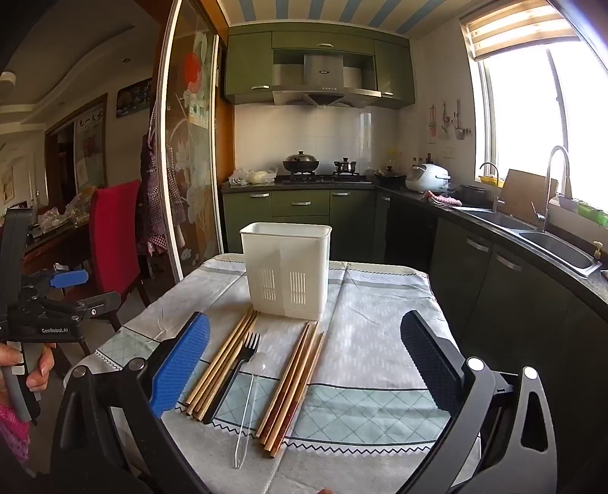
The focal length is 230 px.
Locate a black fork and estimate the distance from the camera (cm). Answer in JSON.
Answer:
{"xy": [238, 371], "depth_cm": 29.1}

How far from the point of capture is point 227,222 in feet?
6.158

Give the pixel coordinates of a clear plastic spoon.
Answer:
[253, 388]

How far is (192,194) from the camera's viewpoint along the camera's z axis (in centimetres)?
125.5

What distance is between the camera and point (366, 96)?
164.5 cm

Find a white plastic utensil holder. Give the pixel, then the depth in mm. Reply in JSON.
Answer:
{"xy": [287, 268], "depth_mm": 371}

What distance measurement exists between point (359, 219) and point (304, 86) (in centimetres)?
122.2

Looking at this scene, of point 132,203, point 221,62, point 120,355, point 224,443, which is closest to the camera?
point 224,443

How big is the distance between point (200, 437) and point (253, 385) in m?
0.106

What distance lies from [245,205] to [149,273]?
4.015ft

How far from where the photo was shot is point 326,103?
6.061 ft

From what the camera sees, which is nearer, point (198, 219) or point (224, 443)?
point (224, 443)

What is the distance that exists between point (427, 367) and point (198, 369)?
318mm

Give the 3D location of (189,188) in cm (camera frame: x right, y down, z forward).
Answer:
(-64.7, -36.0, 121.2)

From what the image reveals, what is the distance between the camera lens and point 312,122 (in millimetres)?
2099

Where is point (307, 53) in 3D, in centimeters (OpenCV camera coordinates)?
(5.6, -180.7, 157.4)

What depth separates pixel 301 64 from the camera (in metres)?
1.824

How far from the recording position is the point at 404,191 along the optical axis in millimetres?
1502

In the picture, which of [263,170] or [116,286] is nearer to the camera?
[116,286]

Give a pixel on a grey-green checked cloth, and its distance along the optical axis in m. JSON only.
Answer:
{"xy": [372, 365], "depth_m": 0.299}

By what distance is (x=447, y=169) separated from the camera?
5.084 feet

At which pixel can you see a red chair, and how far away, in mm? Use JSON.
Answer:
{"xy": [114, 228], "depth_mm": 876}
